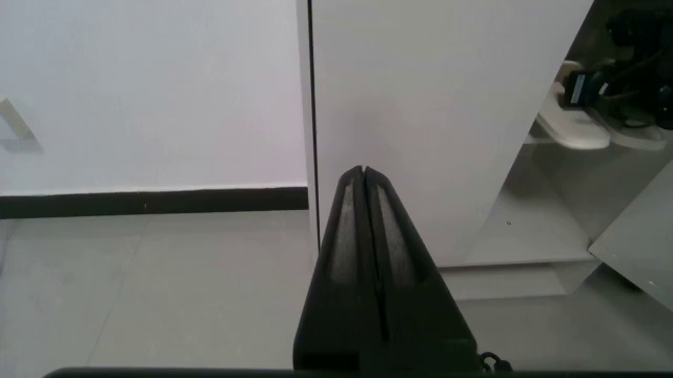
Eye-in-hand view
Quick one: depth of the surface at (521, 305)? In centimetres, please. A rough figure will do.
48 centimetres.

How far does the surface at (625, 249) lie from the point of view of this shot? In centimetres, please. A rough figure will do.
38 centimetres.

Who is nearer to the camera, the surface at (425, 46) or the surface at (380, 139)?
The surface at (425, 46).

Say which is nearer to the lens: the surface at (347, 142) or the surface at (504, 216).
The surface at (347, 142).

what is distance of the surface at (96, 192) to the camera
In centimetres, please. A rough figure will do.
52 centimetres.

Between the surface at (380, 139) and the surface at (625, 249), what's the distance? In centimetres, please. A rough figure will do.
33 centimetres.

